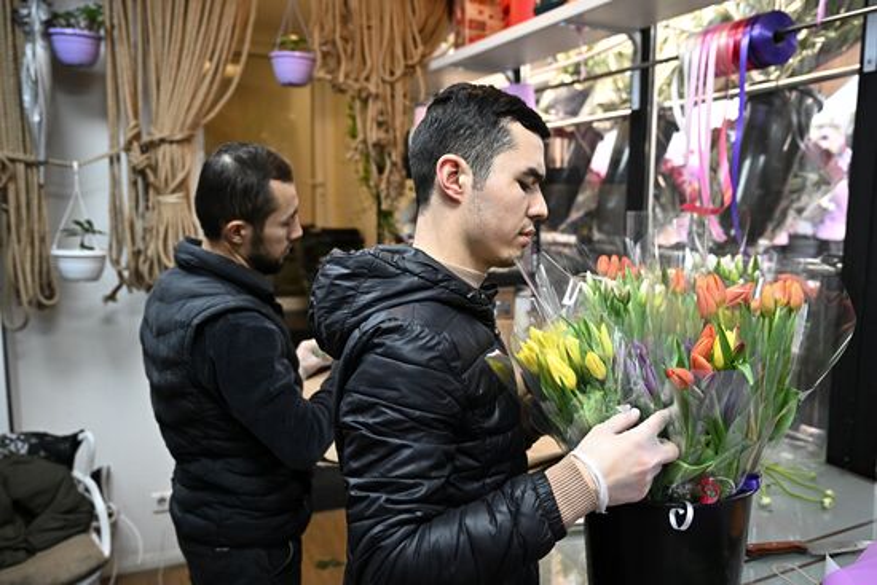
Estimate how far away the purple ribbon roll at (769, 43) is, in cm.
144.0
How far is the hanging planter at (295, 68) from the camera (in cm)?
255.9
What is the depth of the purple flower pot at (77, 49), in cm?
232.8
